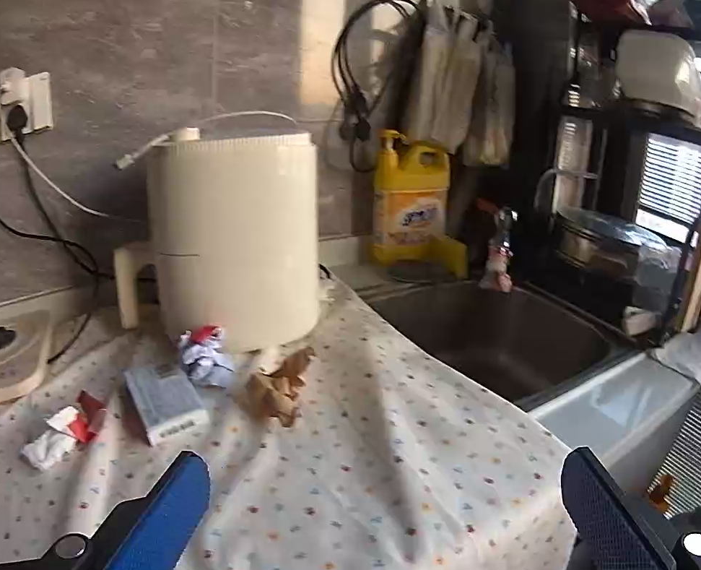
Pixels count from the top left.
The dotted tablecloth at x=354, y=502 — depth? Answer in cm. 32.2 cm
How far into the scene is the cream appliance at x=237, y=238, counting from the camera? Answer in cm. 46.9 cm
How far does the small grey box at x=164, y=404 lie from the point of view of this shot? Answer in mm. 398 mm
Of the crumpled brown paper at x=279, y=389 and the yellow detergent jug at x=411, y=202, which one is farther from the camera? the yellow detergent jug
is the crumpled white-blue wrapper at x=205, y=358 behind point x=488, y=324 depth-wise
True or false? false
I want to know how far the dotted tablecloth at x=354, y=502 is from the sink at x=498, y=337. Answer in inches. 20.5 in
